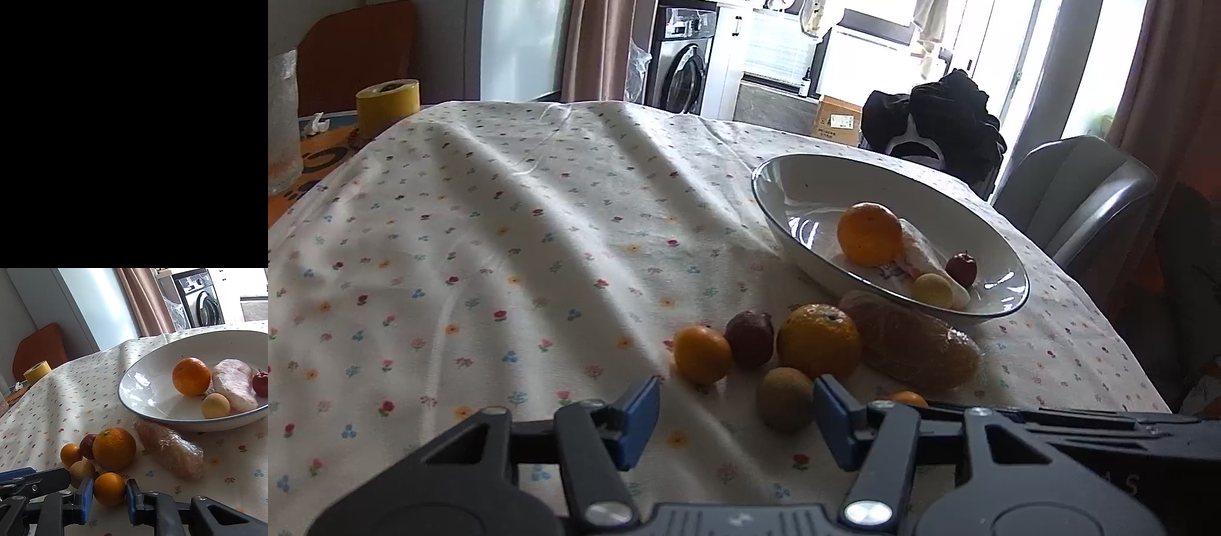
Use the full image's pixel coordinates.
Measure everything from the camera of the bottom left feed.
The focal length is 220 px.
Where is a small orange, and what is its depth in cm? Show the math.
Location: (109, 489)
Edge pixels: (108, 506), (110, 472)
Apparent size = sqrt((110 - 108)^2 + (506 - 472)^2) = 34 px
Physical size ≈ 2.1 cm
Distance from the camera = focal length * physical size / apparent size = 220 * 2.1 / 34 = 13.6 cm
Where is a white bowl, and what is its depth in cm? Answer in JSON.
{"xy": [142, 378], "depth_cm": 25.9}
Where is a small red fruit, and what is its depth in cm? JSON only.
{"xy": [263, 384], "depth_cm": 16.1}
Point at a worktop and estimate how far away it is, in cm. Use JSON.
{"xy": [265, 472], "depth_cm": 12.2}
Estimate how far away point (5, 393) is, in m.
0.690
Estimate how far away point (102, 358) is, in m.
0.514
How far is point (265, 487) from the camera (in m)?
0.114
